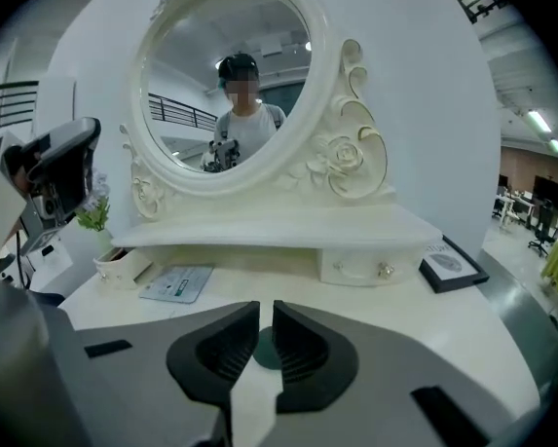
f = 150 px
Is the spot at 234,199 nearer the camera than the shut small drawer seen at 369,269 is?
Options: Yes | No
No
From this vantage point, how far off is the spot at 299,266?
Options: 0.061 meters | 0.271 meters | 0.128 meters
0.271 meters
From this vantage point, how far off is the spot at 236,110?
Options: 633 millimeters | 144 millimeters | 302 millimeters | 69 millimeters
633 millimeters
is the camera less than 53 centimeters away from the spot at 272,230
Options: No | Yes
Yes
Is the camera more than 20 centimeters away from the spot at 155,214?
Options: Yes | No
Yes
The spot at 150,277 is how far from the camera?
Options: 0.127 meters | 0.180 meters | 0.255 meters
0.255 meters
